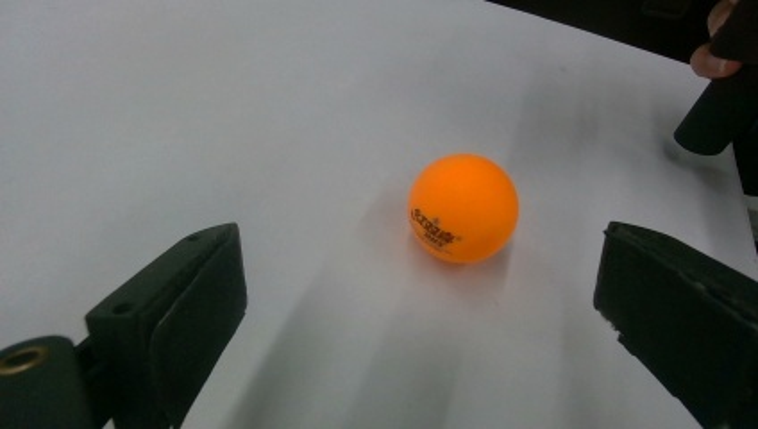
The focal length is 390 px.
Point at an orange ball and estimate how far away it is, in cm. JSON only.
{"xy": [463, 197], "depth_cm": 12.7}
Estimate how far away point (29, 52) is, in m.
0.203
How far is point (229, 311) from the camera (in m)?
0.082
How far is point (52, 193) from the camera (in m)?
0.149
